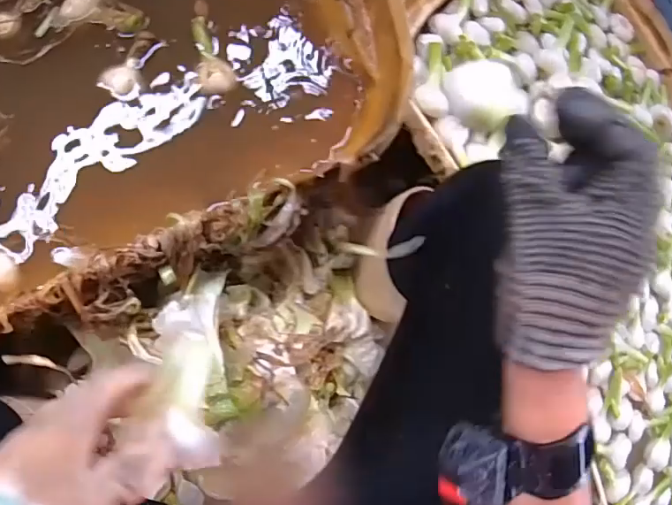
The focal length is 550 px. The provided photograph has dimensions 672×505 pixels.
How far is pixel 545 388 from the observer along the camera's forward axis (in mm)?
248

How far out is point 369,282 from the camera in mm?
683

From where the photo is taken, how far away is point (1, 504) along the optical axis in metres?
0.215

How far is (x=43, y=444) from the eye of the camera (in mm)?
243

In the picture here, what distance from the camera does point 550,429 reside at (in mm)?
250

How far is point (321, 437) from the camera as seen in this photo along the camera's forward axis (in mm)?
583
